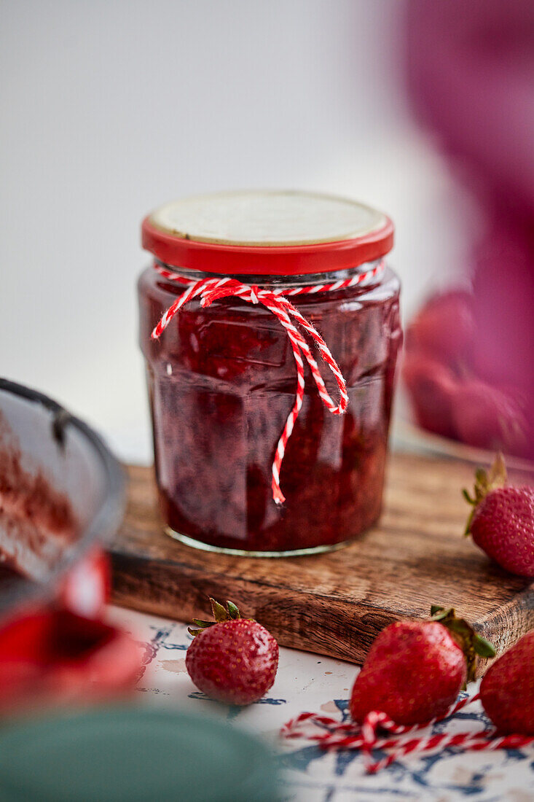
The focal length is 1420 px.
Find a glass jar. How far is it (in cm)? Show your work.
Location: (257, 369)
Endpoints: (270, 192), (270, 555)
Size in the image = 555 - 192 = 363 px
True size ≈ 12.1 cm
Depth = focal length · true size / size in the image = 1420 · 12.1 / 363 = 47.3 cm
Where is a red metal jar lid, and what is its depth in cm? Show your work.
Location: (267, 234)
Endpoints: (144, 234), (392, 234)
Size in the image = 392 - 144 = 248 px
True size ≈ 8.1 cm
Depth = focal length · true size / size in the image = 1420 · 8.1 / 248 = 46.4 cm
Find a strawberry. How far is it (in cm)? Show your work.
Location: (417, 668)
Endpoints: (351, 712), (473, 631)
Size in the image = √((473 - 351)² + (712 - 631)²) = 146 px
True size ≈ 4.2 cm
Depth = focal length · true size / size in the image = 1420 · 4.2 / 146 = 40.8 cm
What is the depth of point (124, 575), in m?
0.493
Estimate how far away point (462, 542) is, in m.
0.504
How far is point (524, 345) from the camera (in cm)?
59.7
